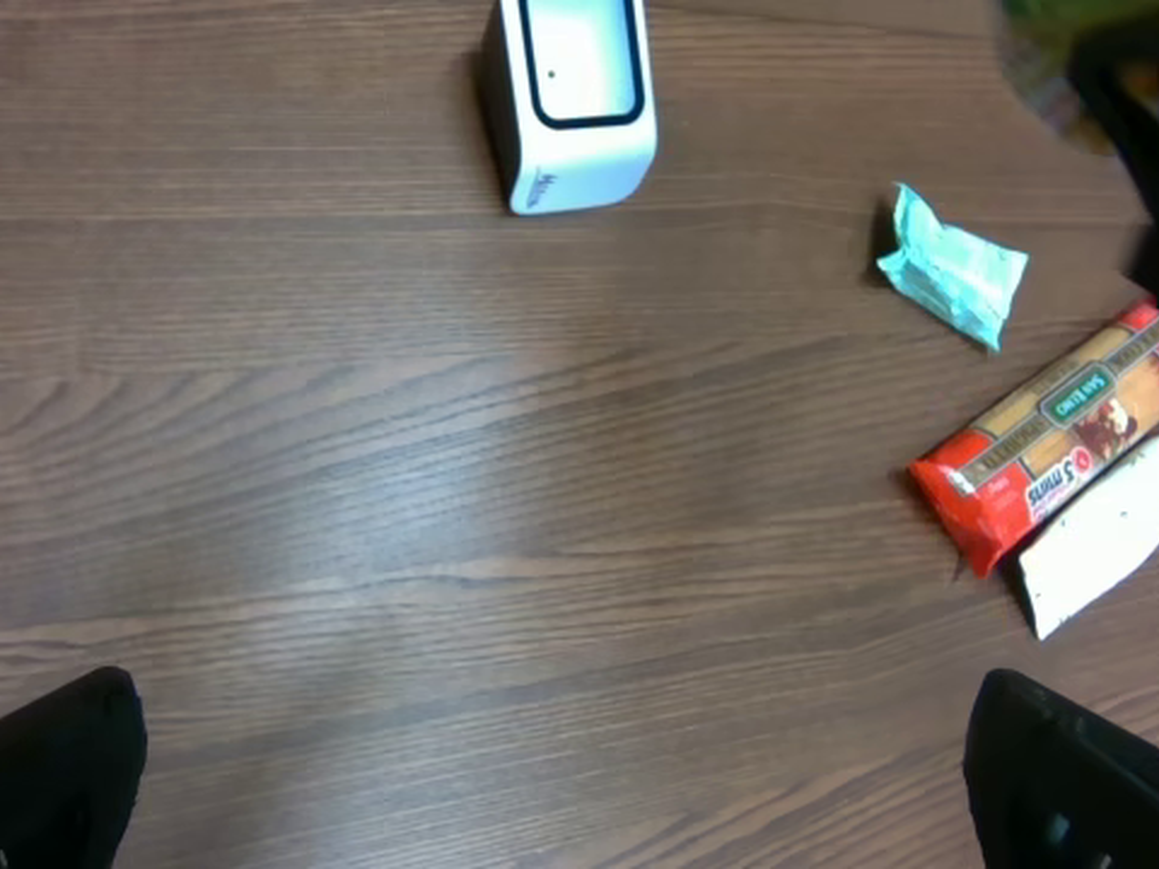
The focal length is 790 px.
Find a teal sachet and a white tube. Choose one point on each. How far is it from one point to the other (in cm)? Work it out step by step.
Teal sachet: pixel (952, 261), depth ≈ 56.9 cm
White tube: pixel (1119, 522), depth ≈ 56.0 cm
Offset in the image plane ≈ 22.3 cm
Depth offset = 56.9 - 56.0 = 0.9 cm
Distance = √(offset in the image plane² + depth offset²) = √(22.3² + 0.9²) = 22.3 cm
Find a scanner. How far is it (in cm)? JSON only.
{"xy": [575, 102], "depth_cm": 44.9}
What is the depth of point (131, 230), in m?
0.429
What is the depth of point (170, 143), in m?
0.444
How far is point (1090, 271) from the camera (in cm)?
65.1
